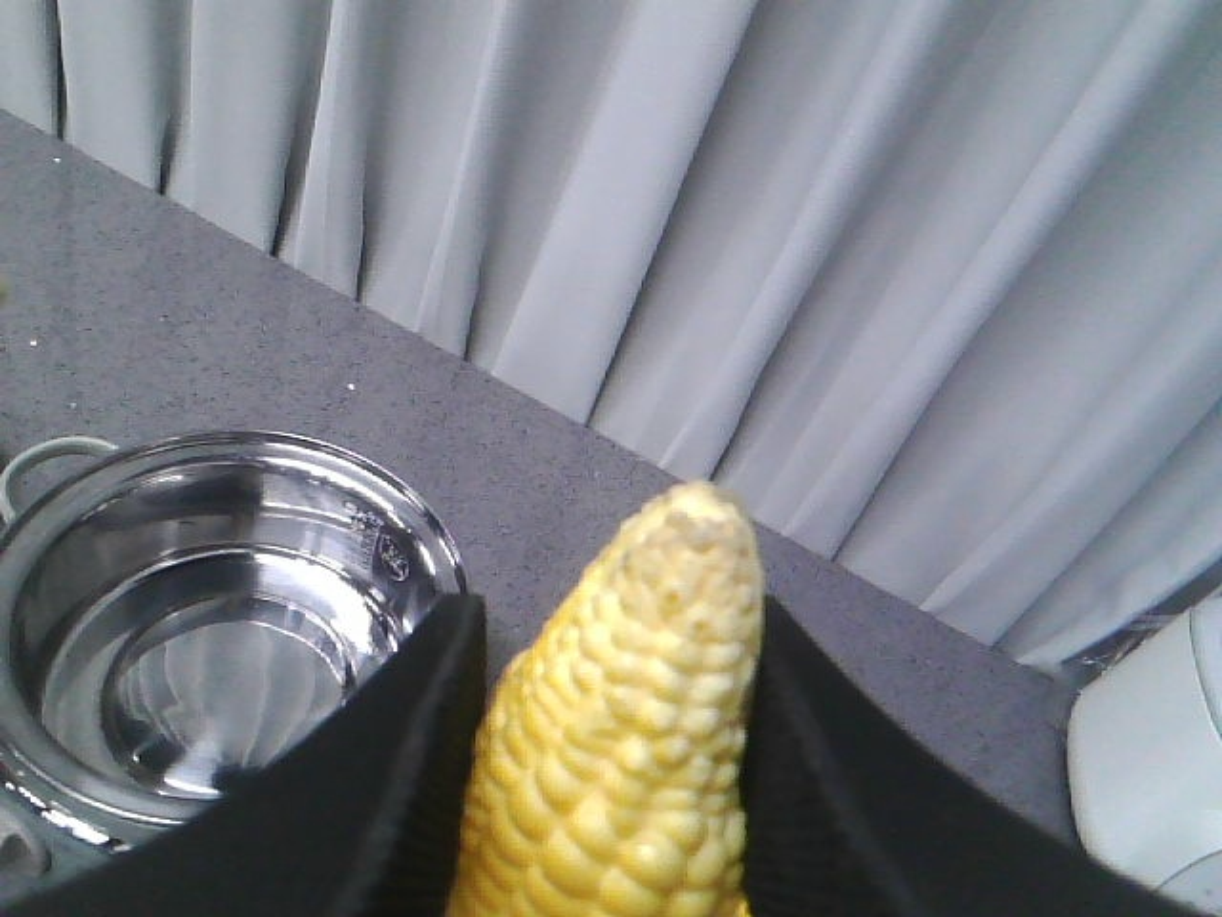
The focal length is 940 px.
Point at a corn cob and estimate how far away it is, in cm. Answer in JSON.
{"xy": [604, 812], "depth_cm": 9.2}
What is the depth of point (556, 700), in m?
0.097
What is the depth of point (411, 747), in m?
0.080
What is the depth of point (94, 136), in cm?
90.5
